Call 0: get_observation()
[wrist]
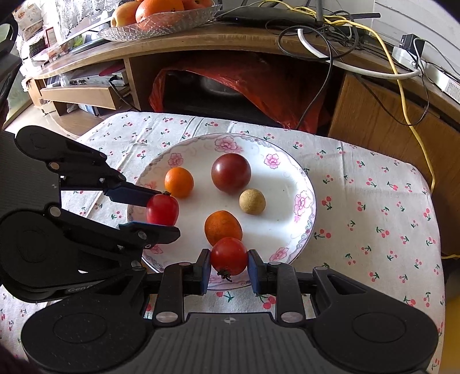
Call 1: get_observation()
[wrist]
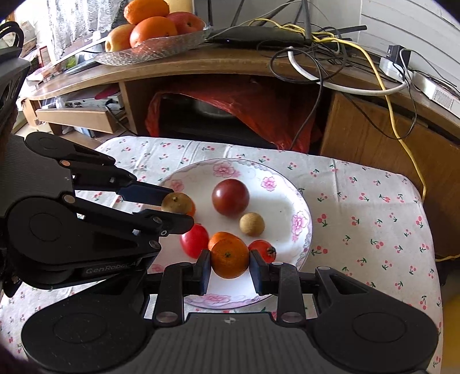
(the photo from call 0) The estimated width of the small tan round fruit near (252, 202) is 2.6 cm.
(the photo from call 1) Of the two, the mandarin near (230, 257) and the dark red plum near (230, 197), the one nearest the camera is the mandarin.
